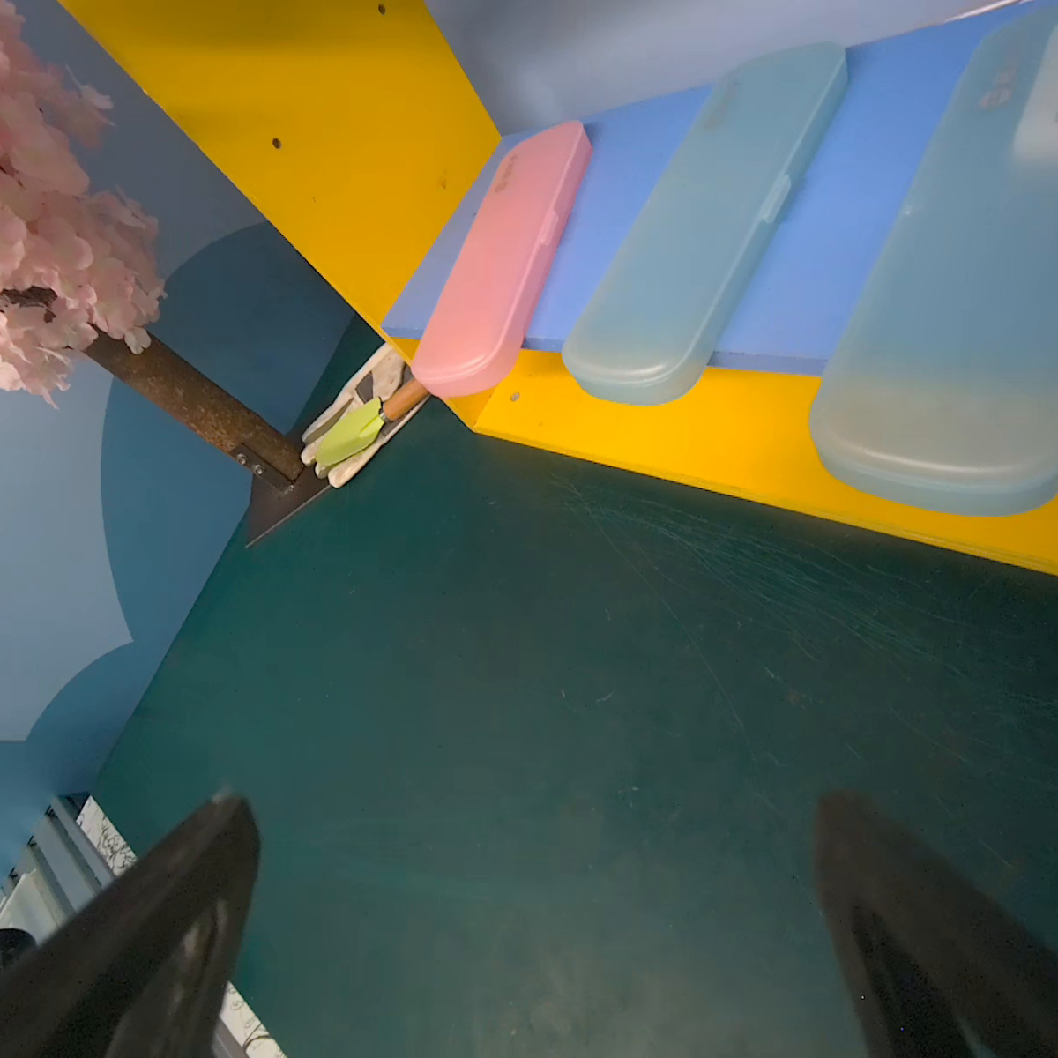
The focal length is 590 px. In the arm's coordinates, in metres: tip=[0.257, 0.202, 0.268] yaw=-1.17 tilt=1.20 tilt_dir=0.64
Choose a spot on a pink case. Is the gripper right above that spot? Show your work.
Pink case: at (475, 332)
Going straight down, the gripper lands at: (818, 944)
Error right in the image ≈ -0.089 m
Error up in the image ≈ 0.278 m
Image right, in the arm's axes = (cos(yaw), sin(yaw)) = (cos(-1.17), sin(-1.17)) = (0.390, -0.921)
Image up, in the arm's axes = (-sin(yaw), cos(yaw)) = (0.921, 0.390)
Move = error right × image right + error up × image up = -0.089 × (0.390, -0.921) + 0.278 × (0.921, 0.390) = (0.221, 0.190) m
Goal = tip + move = (0.257, 0.202) + (0.221, 0.190) = (0.478, 0.392) m
Length of the move = √(0.221² + 0.190²) = 0.291 m
Lined up (within 0.02 m)? 0.291 ≥ 0.02, so no
